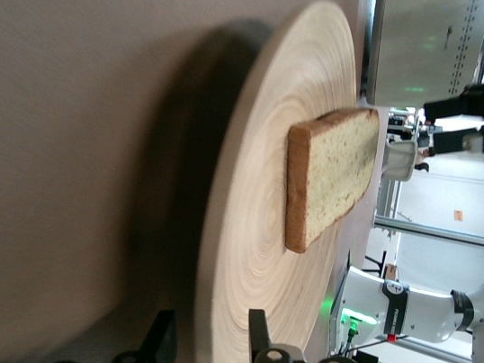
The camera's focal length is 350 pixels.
Need the left-right offset of the bread seen at (331, 148) wrt the fingertips. Give it in centimetres. Leave out the unit. Positive means left. -> -9.2
How much approach distance remains between the fingertips and the bread seen at (331, 148) in centimetres? Leave out the unit. -> 14.0
